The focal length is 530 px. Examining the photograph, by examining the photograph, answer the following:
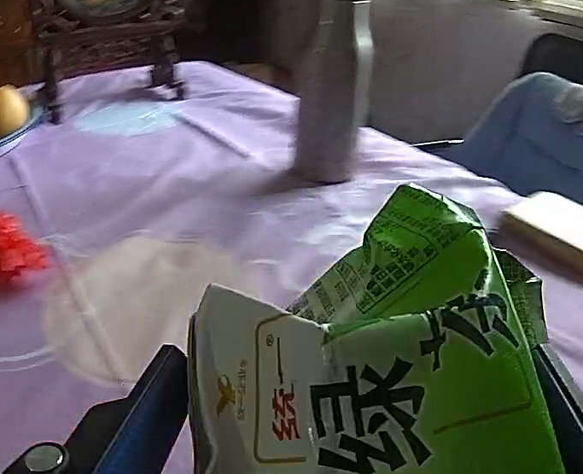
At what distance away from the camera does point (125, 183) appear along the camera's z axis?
498 millimetres

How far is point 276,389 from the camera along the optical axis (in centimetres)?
9.3

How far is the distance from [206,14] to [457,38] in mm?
1031

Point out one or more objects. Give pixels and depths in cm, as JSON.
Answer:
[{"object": "round table", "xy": [186, 181], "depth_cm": 50.8}, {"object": "crumpled green-and-white carton", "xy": [382, 429], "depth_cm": 8.3}, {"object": "frilly red paper scrap", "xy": [8, 247], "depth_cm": 33.4}]

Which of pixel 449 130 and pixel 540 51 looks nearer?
pixel 540 51

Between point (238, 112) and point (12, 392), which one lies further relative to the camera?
point (238, 112)

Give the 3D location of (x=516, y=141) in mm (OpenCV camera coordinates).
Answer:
(459, -196, 994)

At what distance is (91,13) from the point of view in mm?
679

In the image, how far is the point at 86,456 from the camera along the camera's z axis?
3.05 inches

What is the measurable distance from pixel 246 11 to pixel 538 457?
6.383 feet

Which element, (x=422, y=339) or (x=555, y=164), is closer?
(x=422, y=339)

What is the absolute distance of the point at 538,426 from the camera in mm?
75

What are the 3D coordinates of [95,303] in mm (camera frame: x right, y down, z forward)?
(-132, 45, 333)

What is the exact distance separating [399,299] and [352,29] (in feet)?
1.329

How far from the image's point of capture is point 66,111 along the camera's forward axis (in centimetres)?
71.0

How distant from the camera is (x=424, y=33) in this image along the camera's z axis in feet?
4.469

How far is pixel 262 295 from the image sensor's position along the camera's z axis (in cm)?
35.1

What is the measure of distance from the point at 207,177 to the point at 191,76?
0.429 metres
